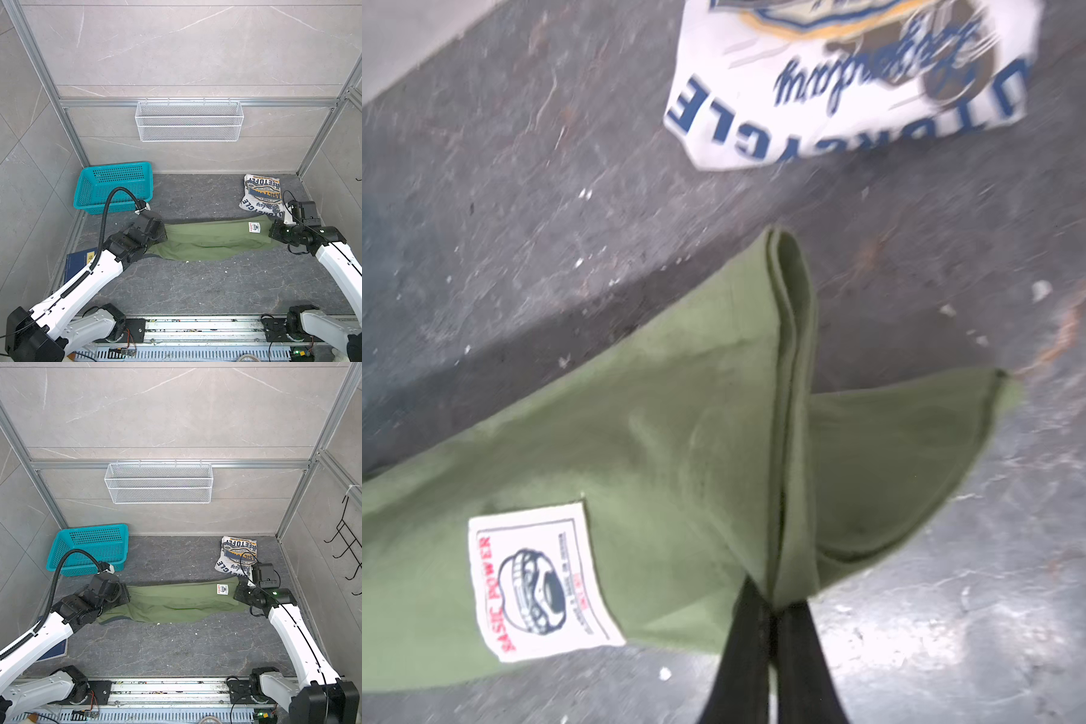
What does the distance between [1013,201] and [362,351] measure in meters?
0.578

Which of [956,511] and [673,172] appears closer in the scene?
[956,511]

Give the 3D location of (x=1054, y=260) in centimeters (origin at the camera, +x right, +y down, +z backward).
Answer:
(17.6, -5.1, -19.4)

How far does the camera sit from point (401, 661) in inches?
8.94

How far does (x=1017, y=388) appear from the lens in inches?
7.69

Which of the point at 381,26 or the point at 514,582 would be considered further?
the point at 381,26

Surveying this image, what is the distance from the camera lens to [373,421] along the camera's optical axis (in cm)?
44.2

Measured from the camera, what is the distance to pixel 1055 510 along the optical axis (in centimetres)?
18.7

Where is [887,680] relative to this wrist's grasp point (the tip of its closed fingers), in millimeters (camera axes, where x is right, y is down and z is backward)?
(81, 118, -125)

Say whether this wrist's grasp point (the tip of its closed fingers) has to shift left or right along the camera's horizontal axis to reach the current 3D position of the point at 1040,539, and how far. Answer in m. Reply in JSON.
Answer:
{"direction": "right", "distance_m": 0.152}

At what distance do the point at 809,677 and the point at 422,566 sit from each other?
0.221 m

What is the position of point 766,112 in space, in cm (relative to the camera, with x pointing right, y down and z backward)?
(2.4, -13.0, -22.5)

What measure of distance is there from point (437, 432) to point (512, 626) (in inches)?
10.78

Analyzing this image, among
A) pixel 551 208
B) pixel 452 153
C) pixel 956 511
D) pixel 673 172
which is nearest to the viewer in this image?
pixel 956 511

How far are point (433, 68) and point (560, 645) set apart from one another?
510mm

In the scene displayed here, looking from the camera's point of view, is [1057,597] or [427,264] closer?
[1057,597]

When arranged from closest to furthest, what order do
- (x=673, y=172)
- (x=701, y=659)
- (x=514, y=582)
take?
1. (x=514, y=582)
2. (x=701, y=659)
3. (x=673, y=172)

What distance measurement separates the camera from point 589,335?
0.331 metres

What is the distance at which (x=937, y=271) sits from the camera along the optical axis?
0.220 meters

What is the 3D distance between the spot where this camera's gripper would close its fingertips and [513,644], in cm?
15.0

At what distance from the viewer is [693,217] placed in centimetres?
29.7

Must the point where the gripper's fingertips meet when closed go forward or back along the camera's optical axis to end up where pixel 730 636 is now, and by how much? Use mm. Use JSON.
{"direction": "back", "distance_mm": 20}

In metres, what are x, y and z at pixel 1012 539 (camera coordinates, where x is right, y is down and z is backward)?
(0.153, 0.088, -0.195)

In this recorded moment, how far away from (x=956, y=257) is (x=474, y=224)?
0.399 metres

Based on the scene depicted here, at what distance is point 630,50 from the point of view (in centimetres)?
33.3

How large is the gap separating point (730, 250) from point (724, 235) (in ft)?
0.036

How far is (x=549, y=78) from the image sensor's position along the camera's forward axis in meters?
0.370
